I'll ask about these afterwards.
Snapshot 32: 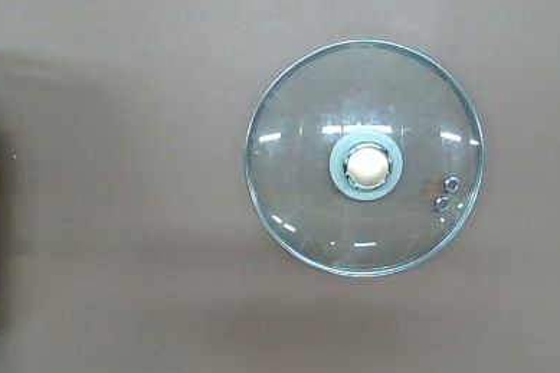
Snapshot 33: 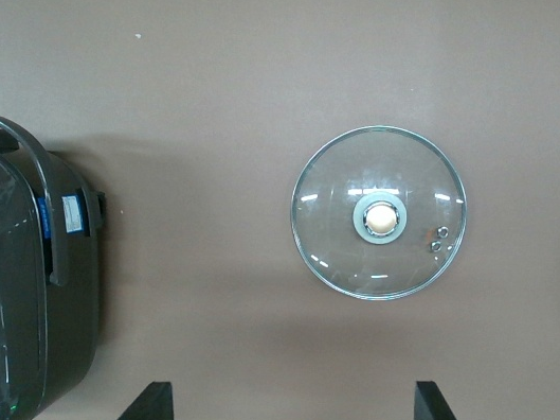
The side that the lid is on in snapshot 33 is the right.
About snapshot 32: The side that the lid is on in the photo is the right.
